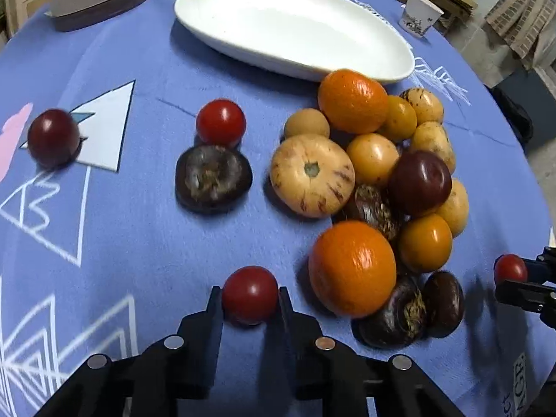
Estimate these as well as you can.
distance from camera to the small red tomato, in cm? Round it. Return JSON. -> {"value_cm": 11}
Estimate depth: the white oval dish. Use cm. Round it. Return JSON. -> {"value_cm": 22}
